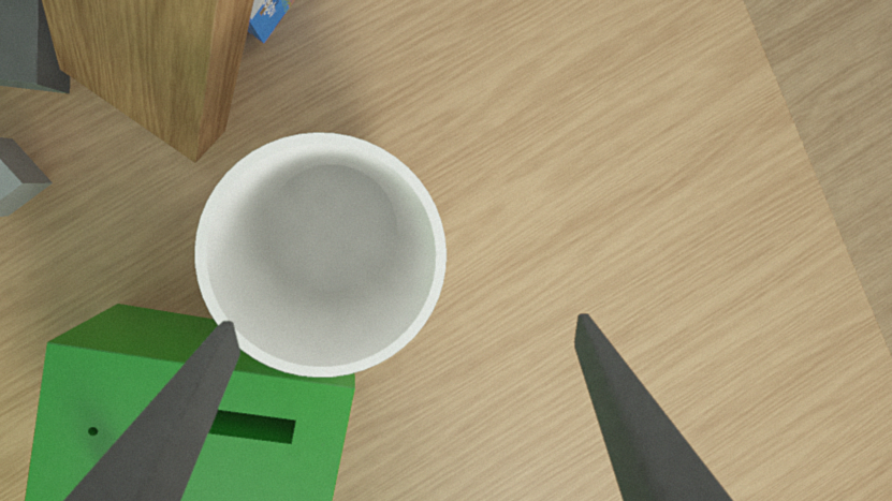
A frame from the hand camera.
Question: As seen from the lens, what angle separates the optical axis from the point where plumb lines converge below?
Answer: About 12 deg

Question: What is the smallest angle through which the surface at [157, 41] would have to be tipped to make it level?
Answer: About 61 deg

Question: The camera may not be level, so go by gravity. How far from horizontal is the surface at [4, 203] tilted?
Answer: About 89 deg

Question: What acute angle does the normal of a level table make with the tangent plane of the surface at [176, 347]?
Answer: About 0 deg

